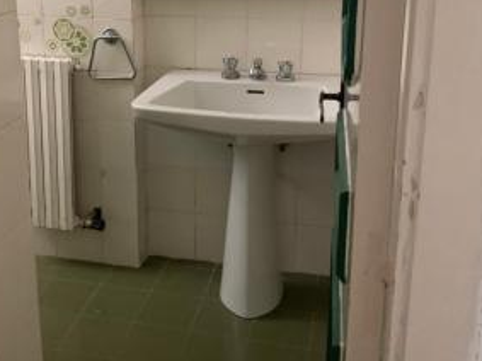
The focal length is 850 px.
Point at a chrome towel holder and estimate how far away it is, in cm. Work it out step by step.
Pixel: (111, 41)
Edge pixels: (109, 28), (111, 79)
Apparent size = sqrt((111 - 109)^2 + (79 - 28)^2) = 51 px
Physical size: about 17.3 cm
Depth = focal length * physical size / apparent size = 850 * 17.3 / 51 = 288.3 cm
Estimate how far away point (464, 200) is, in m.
1.213
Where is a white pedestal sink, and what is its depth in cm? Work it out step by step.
Pixel: (251, 162)
Edge pixels: (234, 80), (264, 314)
Apparent size = sqrt((264 - 234)^2 + (314 - 80)^2) = 236 px
Physical size: about 77.5 cm
Depth = focal length * physical size / apparent size = 850 * 77.5 / 236 = 279.1 cm
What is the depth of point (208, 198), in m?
3.067
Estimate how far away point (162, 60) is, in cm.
298.0
